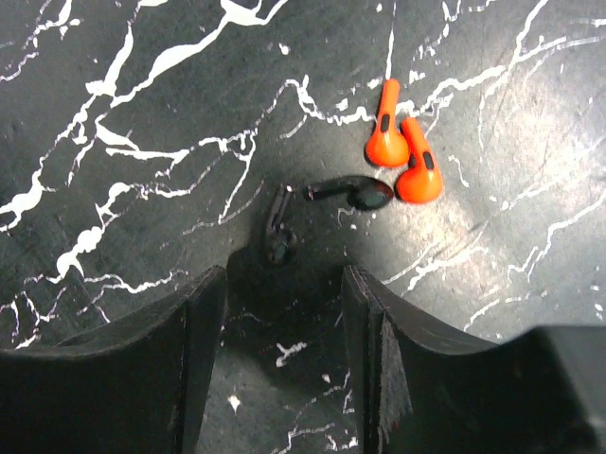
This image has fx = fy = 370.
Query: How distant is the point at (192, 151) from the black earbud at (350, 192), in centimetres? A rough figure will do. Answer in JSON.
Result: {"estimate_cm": 7}
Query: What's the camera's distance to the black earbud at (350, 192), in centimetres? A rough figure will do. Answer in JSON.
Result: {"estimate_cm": 15}
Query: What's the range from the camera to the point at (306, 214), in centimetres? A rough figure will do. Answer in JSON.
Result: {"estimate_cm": 15}
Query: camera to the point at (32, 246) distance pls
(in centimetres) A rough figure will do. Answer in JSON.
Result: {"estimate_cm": 17}
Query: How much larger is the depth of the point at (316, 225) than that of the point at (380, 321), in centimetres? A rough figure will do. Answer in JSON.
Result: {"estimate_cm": 6}
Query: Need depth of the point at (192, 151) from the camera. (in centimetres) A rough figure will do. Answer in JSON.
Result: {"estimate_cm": 16}
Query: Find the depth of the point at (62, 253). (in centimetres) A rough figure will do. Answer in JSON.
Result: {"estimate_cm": 17}
